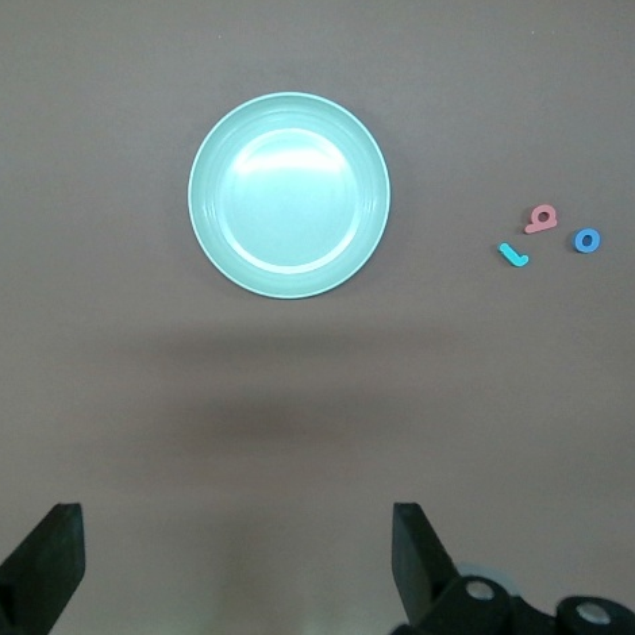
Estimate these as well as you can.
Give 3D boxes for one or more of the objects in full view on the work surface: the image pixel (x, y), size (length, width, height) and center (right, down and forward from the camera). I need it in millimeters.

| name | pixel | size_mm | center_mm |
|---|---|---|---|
| light turquoise plate | [289, 193] | [193, 192, 20] | [-29, -119, 526] |

